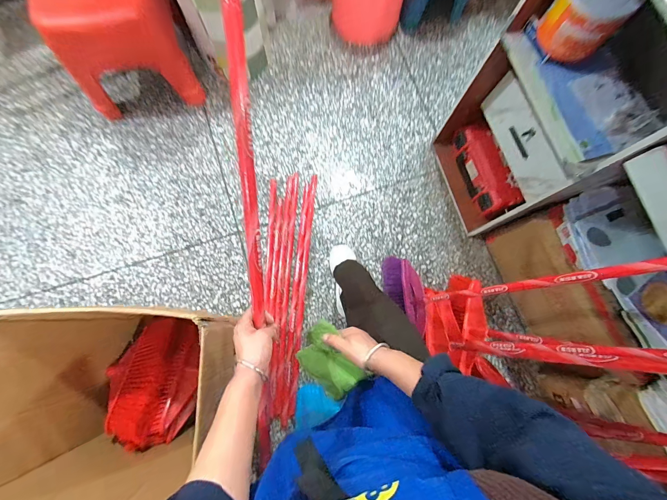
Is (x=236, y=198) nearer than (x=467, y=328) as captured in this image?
No

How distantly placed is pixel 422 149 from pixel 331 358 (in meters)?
0.867

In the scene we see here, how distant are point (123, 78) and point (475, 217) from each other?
1350 millimetres

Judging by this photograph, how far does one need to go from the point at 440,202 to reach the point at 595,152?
0.511 meters

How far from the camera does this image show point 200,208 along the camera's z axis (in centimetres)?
105.4

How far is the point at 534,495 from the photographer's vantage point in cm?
23.9

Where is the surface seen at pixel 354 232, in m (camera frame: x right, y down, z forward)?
(0.073, -0.063, 1.063)

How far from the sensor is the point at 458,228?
42.01 inches

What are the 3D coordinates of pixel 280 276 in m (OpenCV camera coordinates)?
(-0.180, 0.089, 1.017)

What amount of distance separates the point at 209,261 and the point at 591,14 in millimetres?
1110

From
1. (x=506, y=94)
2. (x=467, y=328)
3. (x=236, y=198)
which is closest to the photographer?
(x=506, y=94)

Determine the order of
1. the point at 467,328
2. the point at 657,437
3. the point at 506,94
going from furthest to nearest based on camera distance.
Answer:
the point at 467,328
the point at 506,94
the point at 657,437

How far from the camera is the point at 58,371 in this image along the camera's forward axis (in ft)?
2.249

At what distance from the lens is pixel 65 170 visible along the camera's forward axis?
1.032m

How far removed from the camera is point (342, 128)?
43.91 inches

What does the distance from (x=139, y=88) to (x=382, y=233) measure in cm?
101.9

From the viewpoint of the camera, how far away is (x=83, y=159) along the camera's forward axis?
3.416 feet

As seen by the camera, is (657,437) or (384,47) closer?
(657,437)

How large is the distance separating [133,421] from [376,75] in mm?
1317

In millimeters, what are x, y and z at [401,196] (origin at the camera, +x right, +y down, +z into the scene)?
(247, -193, 1086)

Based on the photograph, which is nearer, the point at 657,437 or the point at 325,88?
the point at 657,437

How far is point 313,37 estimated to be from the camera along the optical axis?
3.735 ft

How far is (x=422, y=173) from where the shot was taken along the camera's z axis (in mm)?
1097
